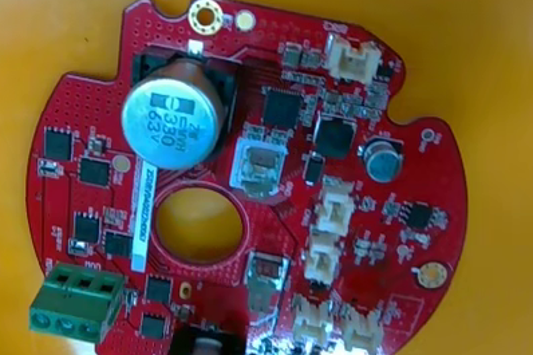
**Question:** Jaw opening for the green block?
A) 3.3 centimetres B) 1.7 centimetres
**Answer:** B

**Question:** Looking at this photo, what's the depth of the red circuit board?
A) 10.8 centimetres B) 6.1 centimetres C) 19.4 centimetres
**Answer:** A

